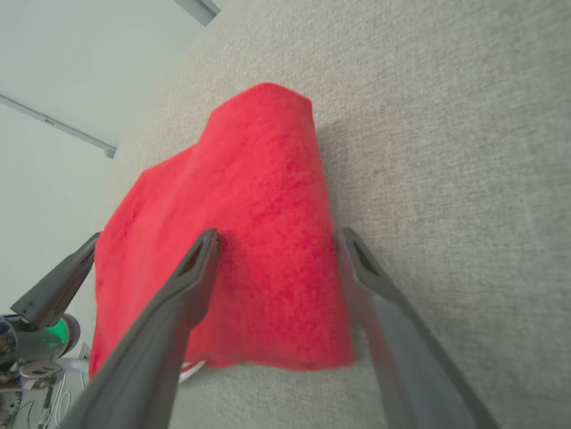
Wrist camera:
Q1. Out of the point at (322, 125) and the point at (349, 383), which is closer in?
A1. point at (349, 383)

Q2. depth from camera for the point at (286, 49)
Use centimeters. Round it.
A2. 18

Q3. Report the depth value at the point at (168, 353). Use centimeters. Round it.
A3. 6

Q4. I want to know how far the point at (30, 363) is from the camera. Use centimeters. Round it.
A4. 19

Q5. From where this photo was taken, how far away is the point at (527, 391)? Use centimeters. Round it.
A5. 8

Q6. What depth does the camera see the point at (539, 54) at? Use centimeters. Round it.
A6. 9

